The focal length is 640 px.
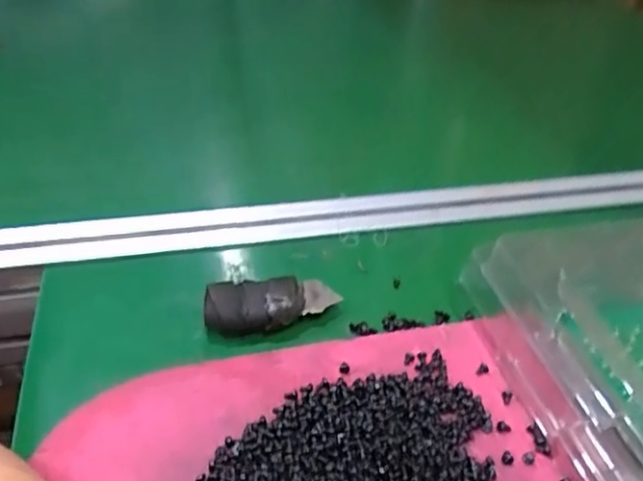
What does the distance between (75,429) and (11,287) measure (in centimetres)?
14.9

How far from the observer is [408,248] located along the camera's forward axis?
399mm

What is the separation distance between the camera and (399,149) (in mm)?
1480

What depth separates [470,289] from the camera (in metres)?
0.36

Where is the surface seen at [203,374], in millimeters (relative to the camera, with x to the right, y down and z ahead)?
(-57, 65, 306)

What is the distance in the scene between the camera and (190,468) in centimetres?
26.4

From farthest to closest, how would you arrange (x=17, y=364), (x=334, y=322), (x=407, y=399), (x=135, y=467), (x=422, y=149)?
(x=422, y=149) → (x=17, y=364) → (x=334, y=322) → (x=407, y=399) → (x=135, y=467)

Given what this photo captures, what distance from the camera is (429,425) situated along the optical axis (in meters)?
0.28

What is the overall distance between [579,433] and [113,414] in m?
0.20

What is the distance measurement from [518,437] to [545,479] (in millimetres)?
22

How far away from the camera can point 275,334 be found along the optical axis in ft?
1.10

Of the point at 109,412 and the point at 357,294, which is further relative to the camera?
the point at 357,294

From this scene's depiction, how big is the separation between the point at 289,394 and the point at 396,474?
6.4cm

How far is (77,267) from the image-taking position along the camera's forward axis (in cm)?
38.3

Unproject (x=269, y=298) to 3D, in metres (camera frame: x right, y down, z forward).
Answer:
(-0.028, 0.031, 0.335)

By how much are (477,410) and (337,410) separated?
2.61 inches

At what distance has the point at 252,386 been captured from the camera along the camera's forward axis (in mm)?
301

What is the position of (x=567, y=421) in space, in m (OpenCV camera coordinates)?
(0.105, 0.078, 0.272)

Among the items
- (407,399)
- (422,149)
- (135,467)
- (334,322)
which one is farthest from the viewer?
(422,149)

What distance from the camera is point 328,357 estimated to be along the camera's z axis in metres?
0.32

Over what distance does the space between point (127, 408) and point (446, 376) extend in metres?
0.15

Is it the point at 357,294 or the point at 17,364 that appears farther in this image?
the point at 17,364
